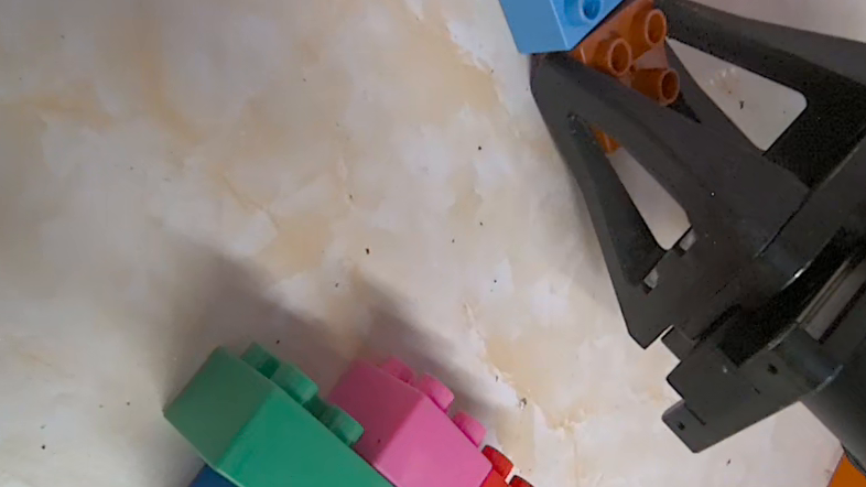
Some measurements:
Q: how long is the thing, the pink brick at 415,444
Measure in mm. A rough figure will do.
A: around 42 millimeters
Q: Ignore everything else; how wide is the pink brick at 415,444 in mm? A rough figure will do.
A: around 24 millimeters
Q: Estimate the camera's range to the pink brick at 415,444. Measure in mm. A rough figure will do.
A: around 168 millimeters
